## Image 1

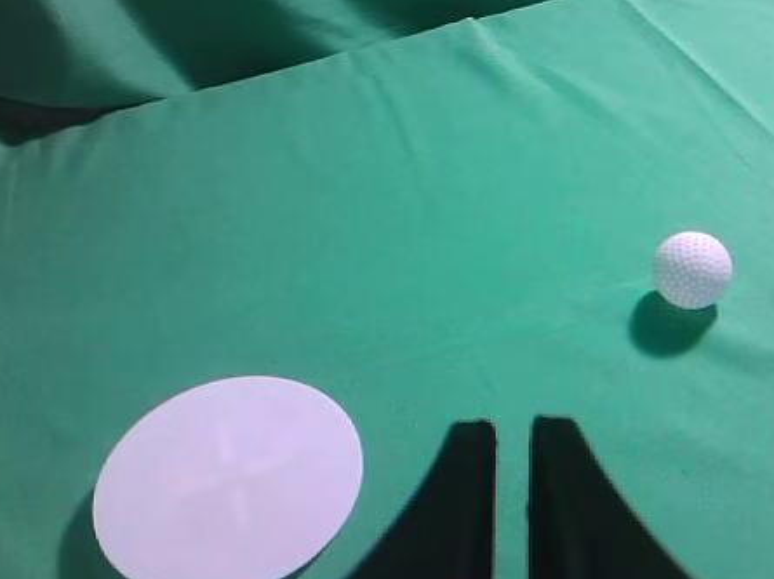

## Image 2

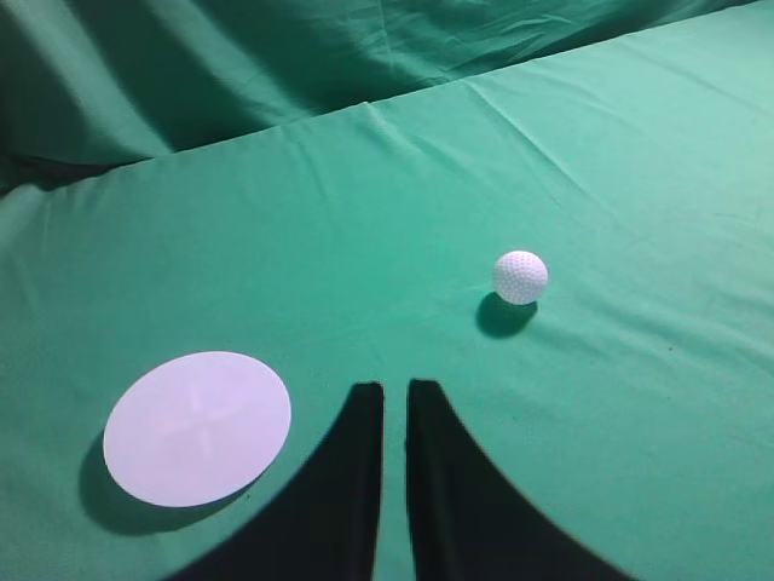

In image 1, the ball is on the right.
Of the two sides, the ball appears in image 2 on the right.
